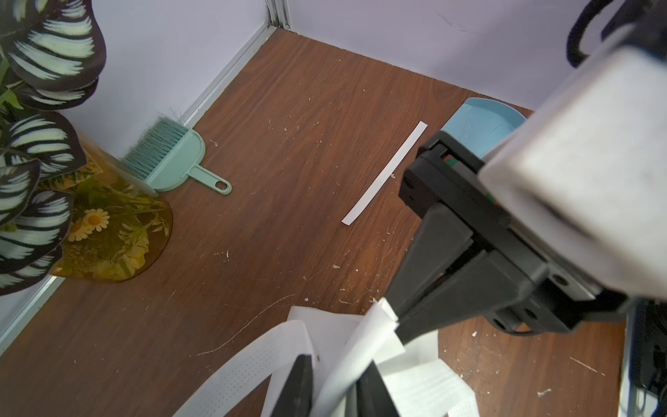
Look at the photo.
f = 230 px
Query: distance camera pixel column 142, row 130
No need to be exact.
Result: about 40 cm
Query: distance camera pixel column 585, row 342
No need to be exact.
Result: about 29 cm
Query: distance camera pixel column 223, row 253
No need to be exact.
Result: about 34 cm
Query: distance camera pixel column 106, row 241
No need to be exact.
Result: about 27 cm
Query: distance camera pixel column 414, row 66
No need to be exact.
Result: about 49 cm
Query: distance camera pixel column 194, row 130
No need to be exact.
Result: about 42 cm
